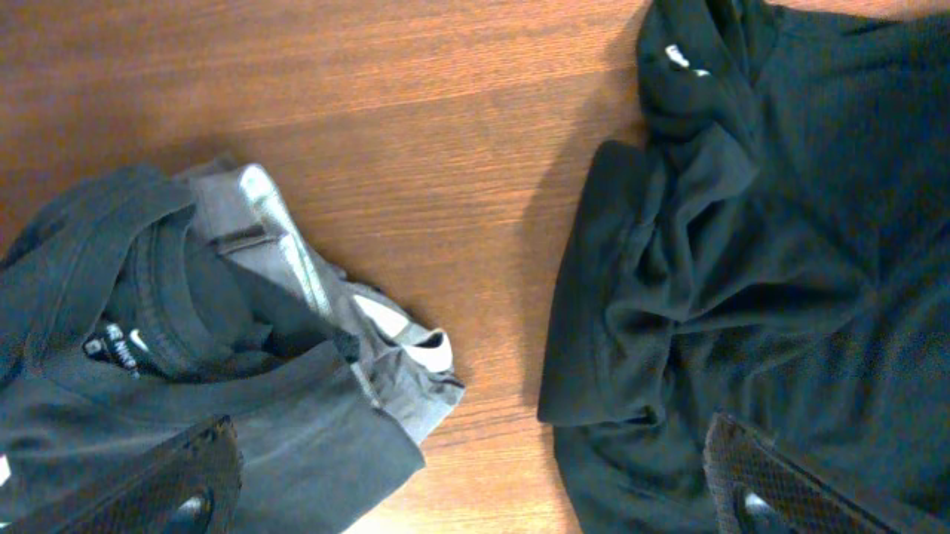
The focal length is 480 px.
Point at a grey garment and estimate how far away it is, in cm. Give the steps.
Pixel: (404, 373)
Edges: (197, 167), (452, 409)
Size in pixels = sqrt((452 - 197)^2 + (409 - 167)^2) = 352 px
Real size: about 25.6 cm
Depth = focal length * real size / size in pixels = 480 * 25.6 / 352 = 34.9 cm
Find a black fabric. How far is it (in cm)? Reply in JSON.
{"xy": [753, 291], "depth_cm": 35.9}
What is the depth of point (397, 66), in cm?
38.2
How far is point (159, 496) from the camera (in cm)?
7.1
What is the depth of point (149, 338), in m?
0.26
